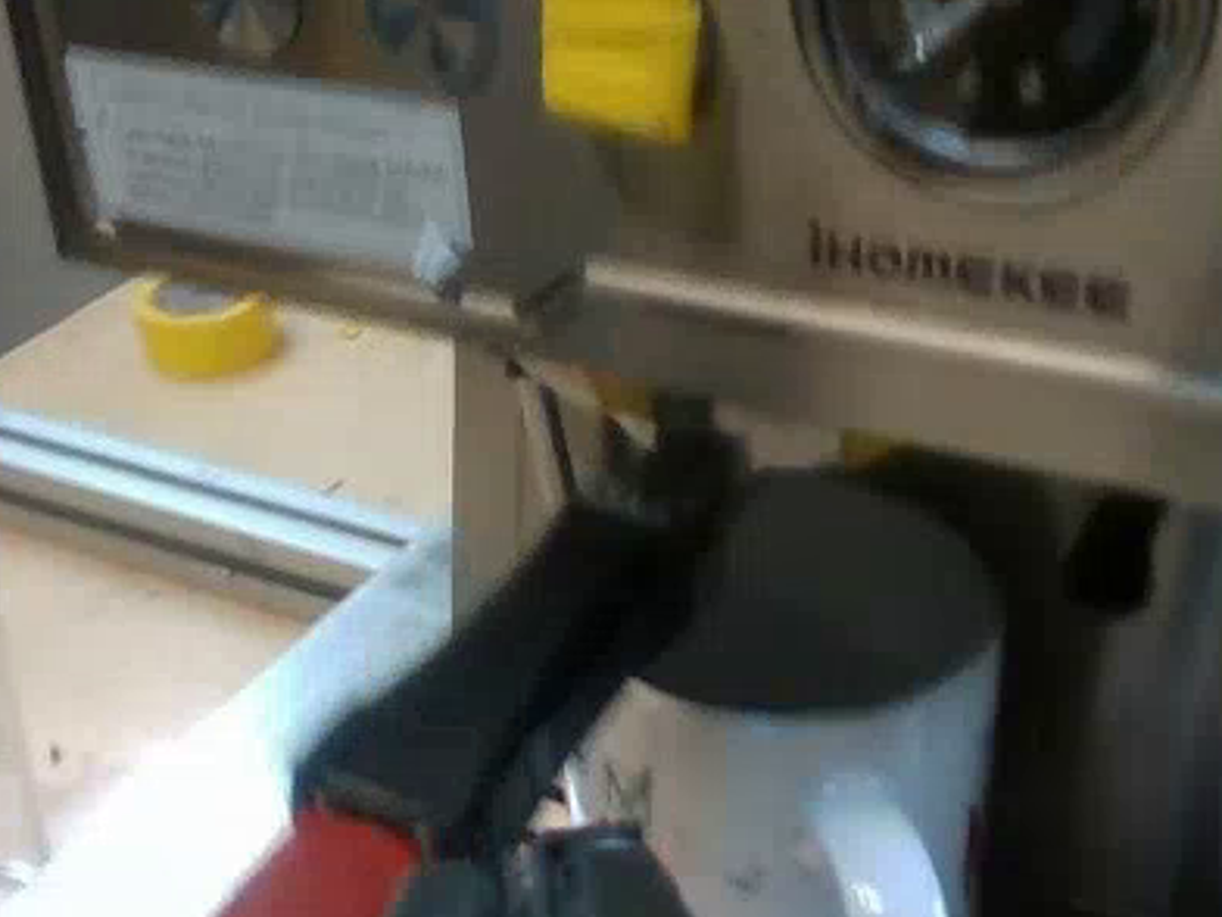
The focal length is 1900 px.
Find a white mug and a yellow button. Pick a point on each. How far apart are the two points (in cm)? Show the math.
White mug: at (799, 753), depth ≈ 32.4 cm
Yellow button: at (618, 10), depth ≈ 23.4 cm
Offset across the image ≈ 10.7 cm
Depth offset = 32.4 - 23.4 = 9.0 cm
Total distance = sqrt(offset across the image^2 + depth offset^2) = sqrt(10.7^2 + 9.0^2) = 14.0 cm
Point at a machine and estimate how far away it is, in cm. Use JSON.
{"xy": [1002, 123], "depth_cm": 22.1}
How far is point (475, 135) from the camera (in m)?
0.26
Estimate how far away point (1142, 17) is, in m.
0.21
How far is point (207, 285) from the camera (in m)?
0.29
